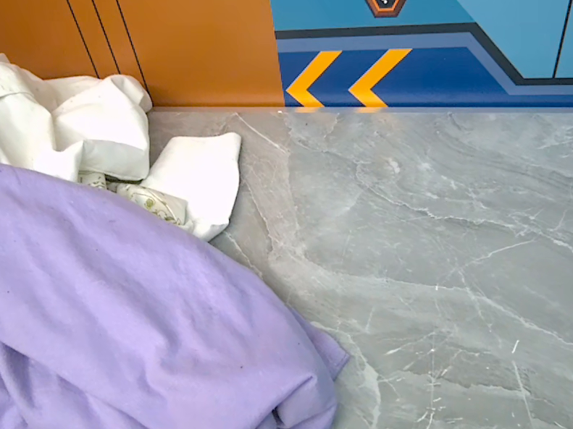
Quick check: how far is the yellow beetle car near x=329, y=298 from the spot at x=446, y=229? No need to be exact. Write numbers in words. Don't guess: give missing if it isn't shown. missing
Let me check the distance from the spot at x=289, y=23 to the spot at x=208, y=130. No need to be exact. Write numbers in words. Sixteen centimetres
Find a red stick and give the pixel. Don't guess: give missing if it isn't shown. missing
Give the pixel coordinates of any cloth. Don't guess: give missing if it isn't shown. x=32, y=295
